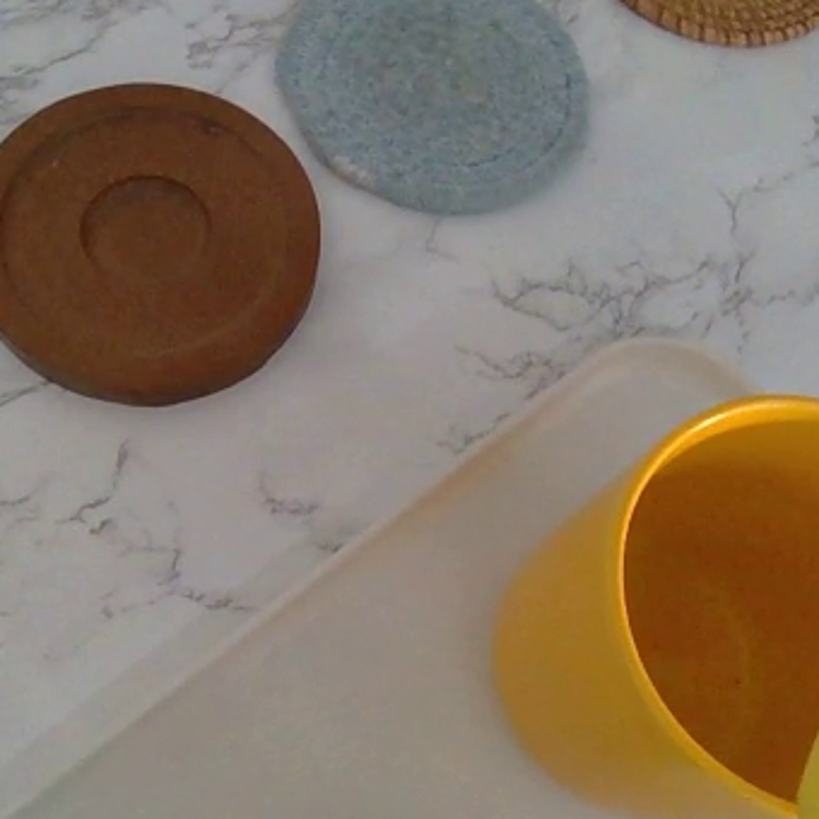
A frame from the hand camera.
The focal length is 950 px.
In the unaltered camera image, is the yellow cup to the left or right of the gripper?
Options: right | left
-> right
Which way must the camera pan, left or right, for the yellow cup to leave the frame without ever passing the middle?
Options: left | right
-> left
